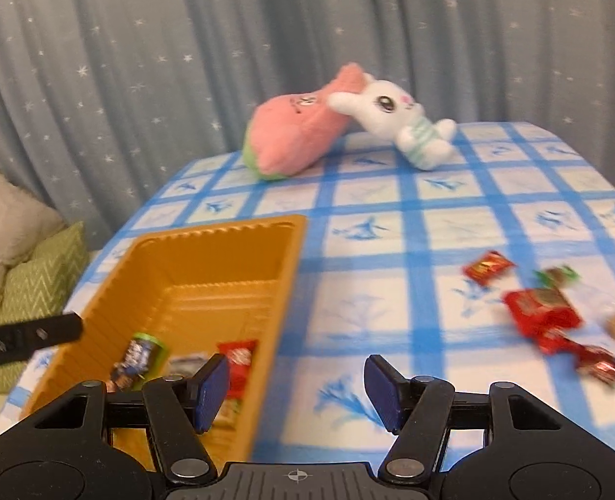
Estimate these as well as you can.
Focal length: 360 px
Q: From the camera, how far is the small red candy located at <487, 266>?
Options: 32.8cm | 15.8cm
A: 32.8cm
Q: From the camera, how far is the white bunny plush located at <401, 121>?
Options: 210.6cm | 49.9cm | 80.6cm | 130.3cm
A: 49.9cm
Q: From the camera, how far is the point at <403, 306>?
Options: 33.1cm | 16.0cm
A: 33.1cm
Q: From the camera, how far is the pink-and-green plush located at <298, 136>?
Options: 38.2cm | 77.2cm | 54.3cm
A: 54.3cm
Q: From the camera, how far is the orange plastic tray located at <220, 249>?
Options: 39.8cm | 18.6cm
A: 39.8cm
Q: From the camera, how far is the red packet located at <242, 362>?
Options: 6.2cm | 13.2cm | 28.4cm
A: 28.4cm
